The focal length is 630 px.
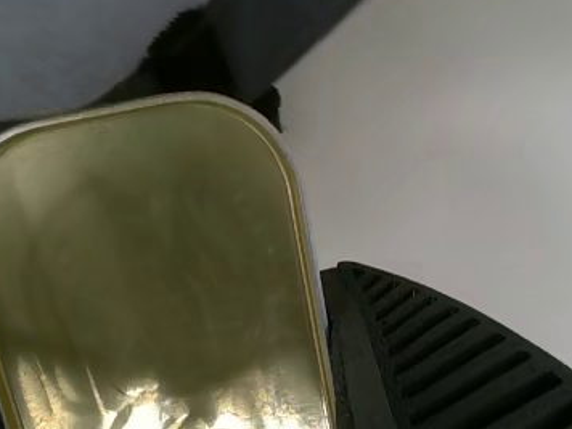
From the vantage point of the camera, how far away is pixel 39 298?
3.66 inches

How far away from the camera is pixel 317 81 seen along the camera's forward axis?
241 millimetres

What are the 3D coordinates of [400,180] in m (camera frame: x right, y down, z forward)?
(0.043, -0.013, 0.247)

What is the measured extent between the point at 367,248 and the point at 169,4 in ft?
0.382

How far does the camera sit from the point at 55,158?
9.2 centimetres

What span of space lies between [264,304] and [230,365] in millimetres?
11

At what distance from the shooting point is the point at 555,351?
258 mm

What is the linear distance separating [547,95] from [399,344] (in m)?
0.194

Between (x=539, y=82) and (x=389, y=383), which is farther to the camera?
(x=539, y=82)

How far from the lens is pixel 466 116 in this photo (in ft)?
0.823

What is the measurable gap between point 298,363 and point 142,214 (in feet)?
0.113

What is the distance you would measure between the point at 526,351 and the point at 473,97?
0.581ft

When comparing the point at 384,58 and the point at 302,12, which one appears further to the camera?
the point at 384,58

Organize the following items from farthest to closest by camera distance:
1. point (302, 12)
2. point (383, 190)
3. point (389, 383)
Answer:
point (383, 190)
point (302, 12)
point (389, 383)

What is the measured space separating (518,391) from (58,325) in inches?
2.57

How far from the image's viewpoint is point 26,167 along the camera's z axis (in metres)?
0.091

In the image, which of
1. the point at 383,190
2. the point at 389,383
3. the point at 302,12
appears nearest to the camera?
the point at 389,383

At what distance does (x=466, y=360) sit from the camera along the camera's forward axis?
9.0 cm

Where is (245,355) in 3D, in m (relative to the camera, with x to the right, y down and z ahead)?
(-0.007, 0.022, 0.100)

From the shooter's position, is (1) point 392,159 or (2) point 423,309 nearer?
(2) point 423,309

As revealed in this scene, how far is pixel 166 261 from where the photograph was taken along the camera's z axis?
0.317 feet

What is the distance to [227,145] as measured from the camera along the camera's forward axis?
97 mm

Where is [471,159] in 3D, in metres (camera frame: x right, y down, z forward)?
(0.070, -0.021, 0.251)
